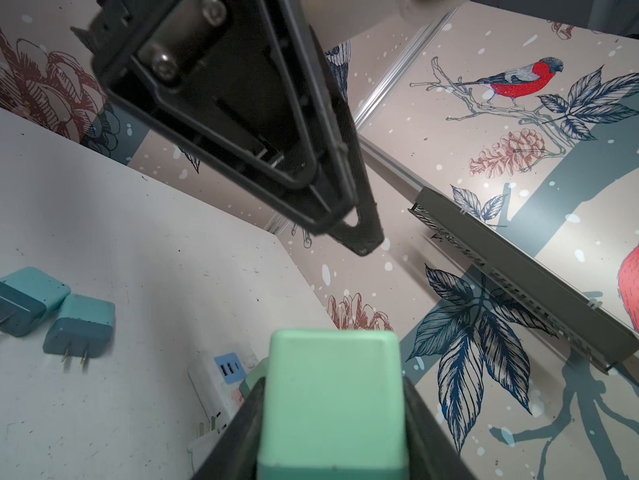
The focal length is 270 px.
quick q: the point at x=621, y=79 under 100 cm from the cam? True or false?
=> true
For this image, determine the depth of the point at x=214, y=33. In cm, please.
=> 8.5
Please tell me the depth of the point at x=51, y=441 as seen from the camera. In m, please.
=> 0.206
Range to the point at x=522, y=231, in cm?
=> 58.8
